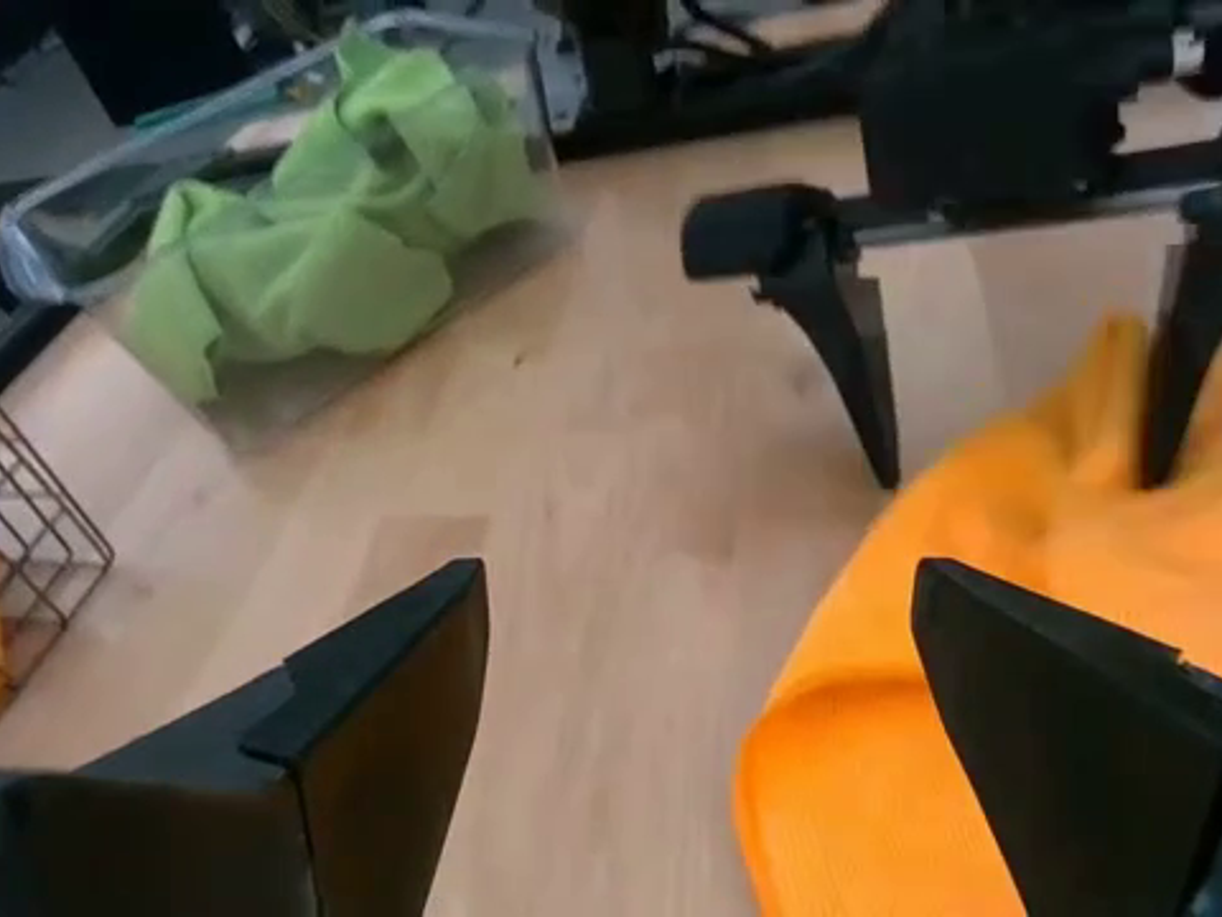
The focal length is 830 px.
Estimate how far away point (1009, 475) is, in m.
0.247
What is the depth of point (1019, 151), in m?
0.177
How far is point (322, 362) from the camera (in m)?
0.392
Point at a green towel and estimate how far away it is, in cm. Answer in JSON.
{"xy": [299, 268], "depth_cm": 36.5}
